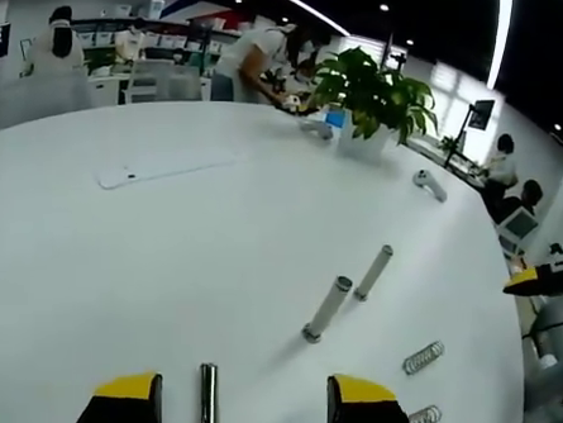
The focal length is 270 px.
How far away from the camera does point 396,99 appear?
2.100 feet

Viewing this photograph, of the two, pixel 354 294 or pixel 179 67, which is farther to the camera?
pixel 179 67

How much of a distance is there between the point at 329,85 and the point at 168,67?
226.8 centimetres

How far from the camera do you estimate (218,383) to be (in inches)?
5.34

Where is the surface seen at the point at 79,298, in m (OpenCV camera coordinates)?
(-0.151, 0.060, 0.151)

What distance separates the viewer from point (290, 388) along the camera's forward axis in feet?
0.48

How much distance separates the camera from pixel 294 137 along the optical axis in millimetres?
779

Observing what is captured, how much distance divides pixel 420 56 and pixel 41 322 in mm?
6308

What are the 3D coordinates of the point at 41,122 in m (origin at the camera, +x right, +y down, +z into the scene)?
(-0.670, -0.302, 0.511)

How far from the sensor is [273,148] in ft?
1.99

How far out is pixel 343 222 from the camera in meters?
0.37

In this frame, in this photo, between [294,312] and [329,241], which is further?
[329,241]

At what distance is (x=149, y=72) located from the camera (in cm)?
221.9

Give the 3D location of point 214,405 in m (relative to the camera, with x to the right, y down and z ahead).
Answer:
(-0.035, 0.106, 0.115)

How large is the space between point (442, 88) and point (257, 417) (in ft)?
19.66

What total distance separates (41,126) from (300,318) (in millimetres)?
789

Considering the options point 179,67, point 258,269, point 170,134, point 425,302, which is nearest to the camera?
point 258,269

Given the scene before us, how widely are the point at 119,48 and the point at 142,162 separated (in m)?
4.25

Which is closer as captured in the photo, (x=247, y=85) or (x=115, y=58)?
(x=247, y=85)

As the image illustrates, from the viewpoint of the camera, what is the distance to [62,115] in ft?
1.92

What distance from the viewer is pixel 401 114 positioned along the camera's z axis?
676 millimetres

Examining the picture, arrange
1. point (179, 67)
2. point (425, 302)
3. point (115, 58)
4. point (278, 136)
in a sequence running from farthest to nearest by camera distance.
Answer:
point (115, 58)
point (179, 67)
point (278, 136)
point (425, 302)

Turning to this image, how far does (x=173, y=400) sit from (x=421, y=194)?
2.483ft
